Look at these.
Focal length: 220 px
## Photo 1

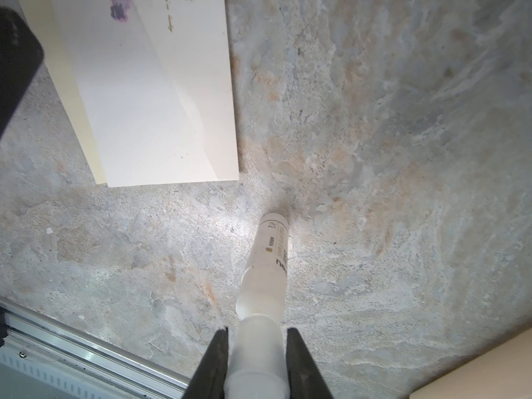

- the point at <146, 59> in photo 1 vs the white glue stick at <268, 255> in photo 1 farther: The point at <146, 59> in photo 1
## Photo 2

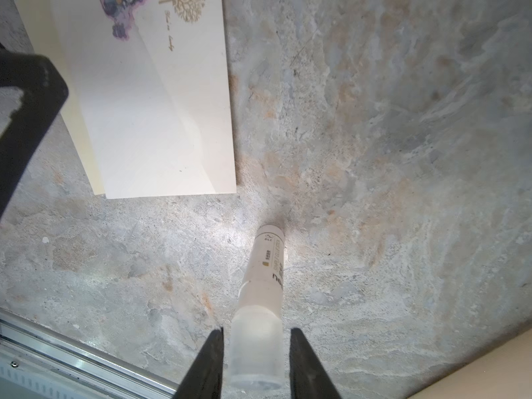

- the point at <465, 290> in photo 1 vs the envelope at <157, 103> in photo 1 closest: The envelope at <157, 103> in photo 1
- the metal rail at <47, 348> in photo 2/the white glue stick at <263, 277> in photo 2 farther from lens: The metal rail
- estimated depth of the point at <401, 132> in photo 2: 16.0 cm
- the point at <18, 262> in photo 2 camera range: 23.0 cm
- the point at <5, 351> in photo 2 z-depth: 27.1 cm
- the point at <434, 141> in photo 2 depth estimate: 16.0 cm
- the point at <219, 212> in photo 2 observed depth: 19.0 cm
